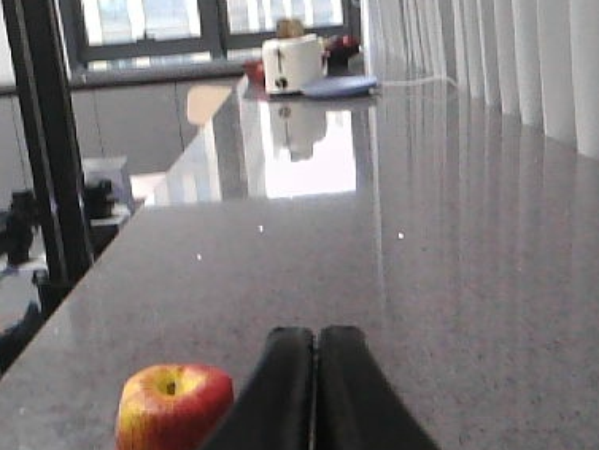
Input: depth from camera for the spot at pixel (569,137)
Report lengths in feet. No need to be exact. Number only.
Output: 4
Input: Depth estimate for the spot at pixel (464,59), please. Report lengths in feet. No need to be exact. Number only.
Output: 7
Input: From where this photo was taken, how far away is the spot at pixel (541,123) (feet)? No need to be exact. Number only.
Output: 5
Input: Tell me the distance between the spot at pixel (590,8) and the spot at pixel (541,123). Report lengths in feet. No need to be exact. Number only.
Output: 1
